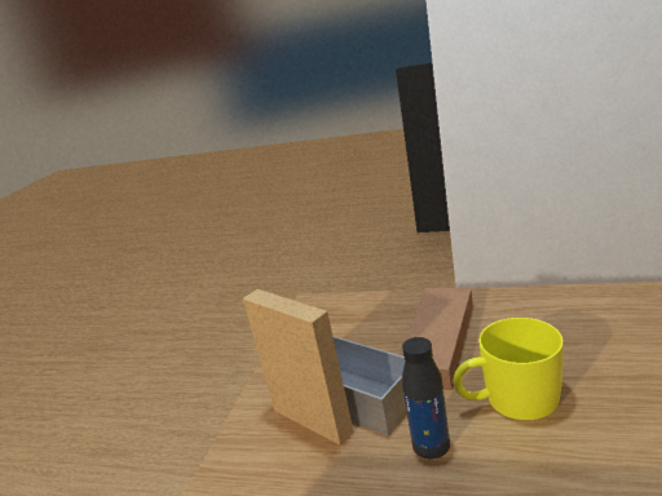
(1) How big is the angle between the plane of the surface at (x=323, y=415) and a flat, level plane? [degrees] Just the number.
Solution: 90
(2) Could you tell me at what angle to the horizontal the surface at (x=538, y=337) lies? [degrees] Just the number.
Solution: 89
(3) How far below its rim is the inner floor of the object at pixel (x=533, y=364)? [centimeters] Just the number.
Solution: 7.7
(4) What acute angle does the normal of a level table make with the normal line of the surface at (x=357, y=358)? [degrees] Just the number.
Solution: 90
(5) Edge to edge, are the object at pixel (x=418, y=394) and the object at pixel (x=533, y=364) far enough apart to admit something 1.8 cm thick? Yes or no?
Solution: Yes.
